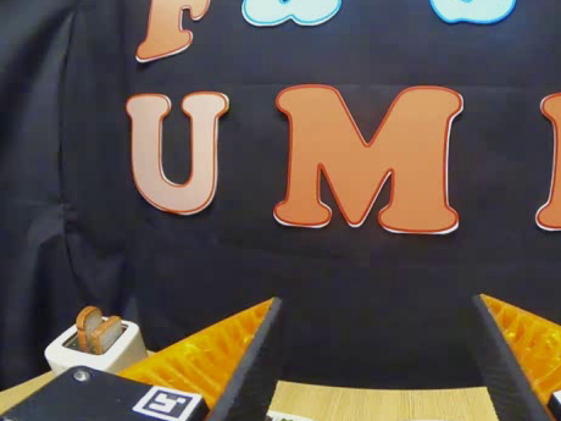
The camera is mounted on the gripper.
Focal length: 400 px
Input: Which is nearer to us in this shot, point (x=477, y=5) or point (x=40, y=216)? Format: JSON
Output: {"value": "point (x=477, y=5)"}
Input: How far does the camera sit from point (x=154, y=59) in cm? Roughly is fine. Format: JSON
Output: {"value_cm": 89}
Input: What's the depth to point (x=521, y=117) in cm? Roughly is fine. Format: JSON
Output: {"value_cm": 60}
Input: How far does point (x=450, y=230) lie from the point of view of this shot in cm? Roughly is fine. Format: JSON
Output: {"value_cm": 68}
